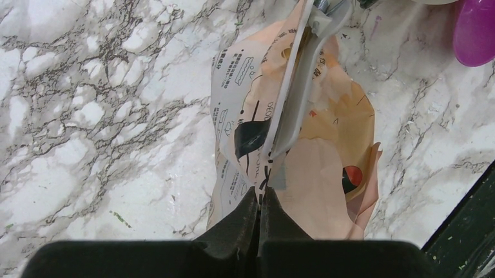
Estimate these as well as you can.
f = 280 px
> What's the depth of the scoop @ (488, 17) in this frame? Roughly is fine.
0.24 m
> Measure the sideways offset of the scoop @ (488, 17) from the jaws. Roughly is fine.
Right 0.20 m
